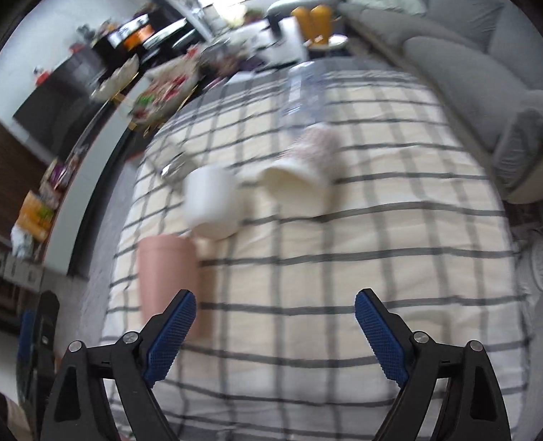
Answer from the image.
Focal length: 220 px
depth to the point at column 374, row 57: 1200 millimetres
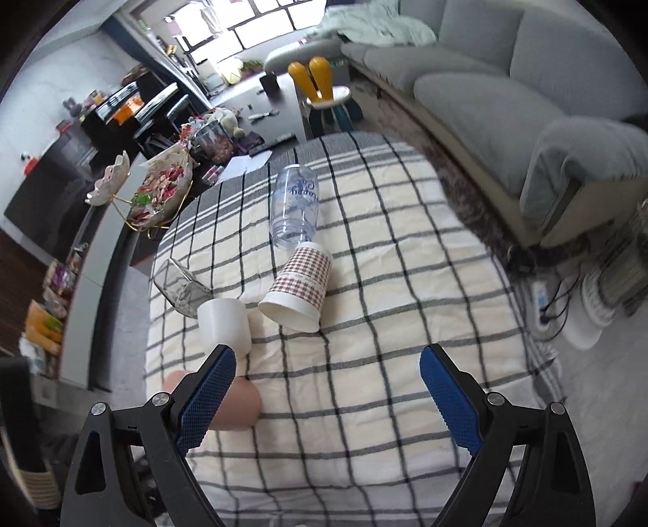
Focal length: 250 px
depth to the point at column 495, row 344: 231 millimetres
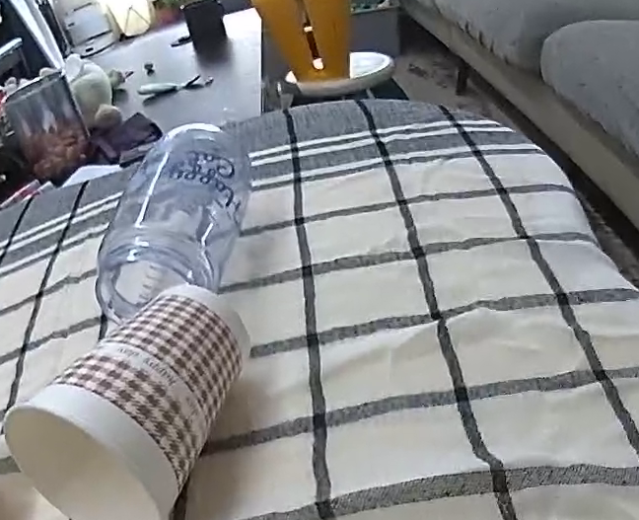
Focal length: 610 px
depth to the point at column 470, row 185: 372 millimetres
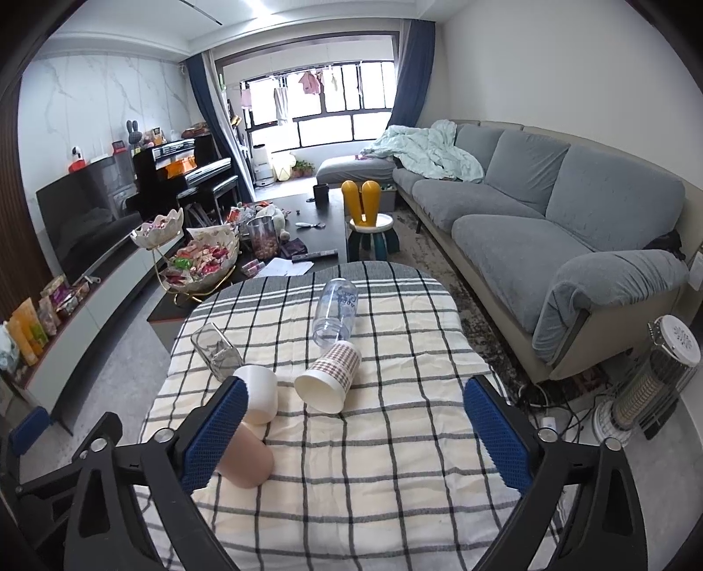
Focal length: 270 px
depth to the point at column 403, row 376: 397 millimetres
